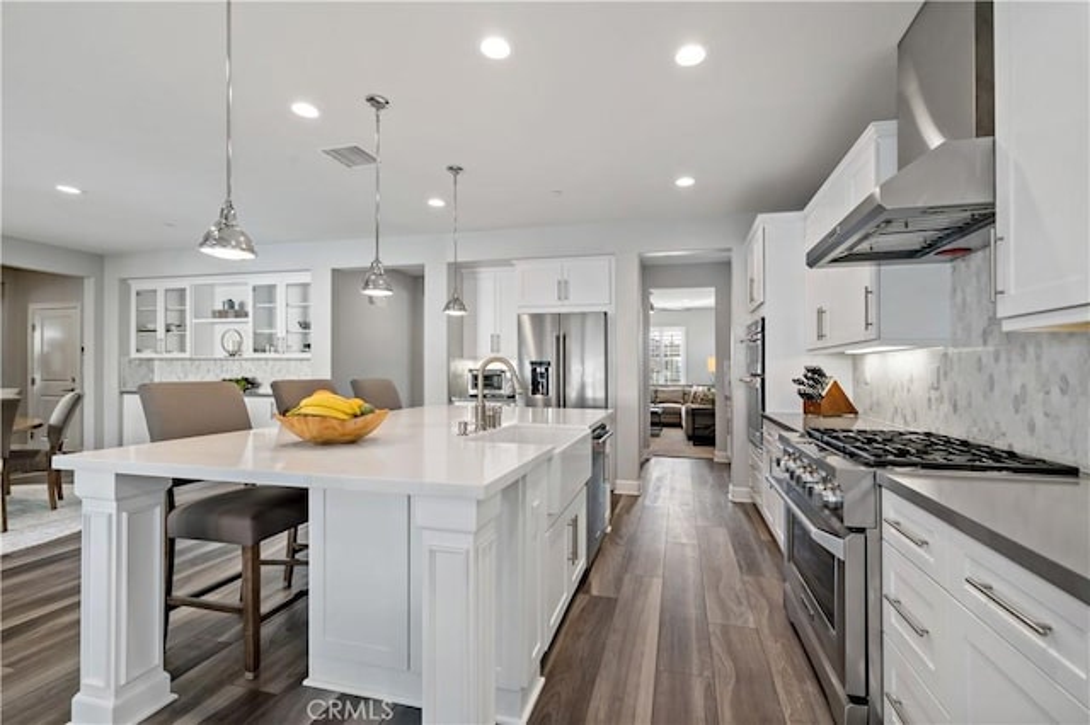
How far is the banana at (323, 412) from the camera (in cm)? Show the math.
Endpoints: (293, 408), (360, 414)
True span ≈ 24.0 cm
Span in the image = √((360 − 293)² + (414 − 408)²) = 67 px
Focal length ≈ 510 px
Distance = focal length × true span ÷ span in the image = 510 × 24.0 ÷ 67 = 182.7 cm
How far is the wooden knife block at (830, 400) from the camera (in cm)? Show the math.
Endpoints: (802, 411), (858, 411)
True span ≈ 35.9 cm
Span in the image = 858 − 802 = 56 px
Distance = focal length × true span ÷ span in the image = 510 × 35.9 ÷ 56 = 326.9 cm
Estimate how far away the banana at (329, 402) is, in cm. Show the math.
Endpoints: (300, 401), (366, 408)
True span ≈ 23.9 cm
Span in the image = √((366 − 300)² + (408 − 401)²) = 66 px
Distance = focal length × true span ÷ span in the image = 510 × 23.9 ÷ 66 = 184.7 cm
